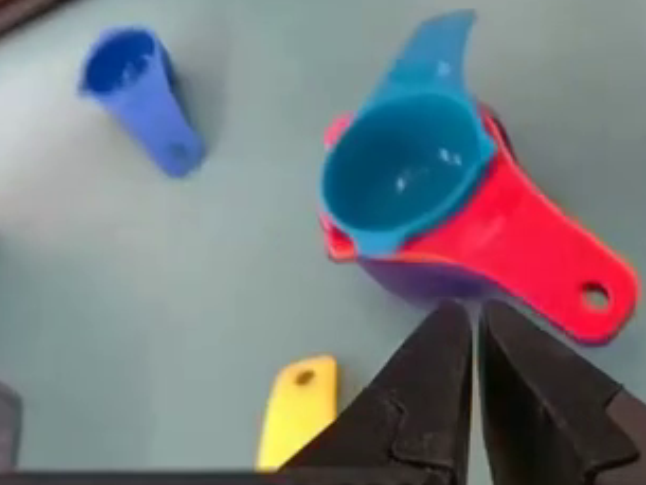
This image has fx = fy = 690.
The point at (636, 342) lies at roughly 25 cm from the camera.
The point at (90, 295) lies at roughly 41 cm from the camera.
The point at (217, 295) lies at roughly 36 cm from the camera.
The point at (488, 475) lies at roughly 25 cm from the camera.
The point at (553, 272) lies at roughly 22 cm from the camera.
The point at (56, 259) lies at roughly 44 cm from the camera.
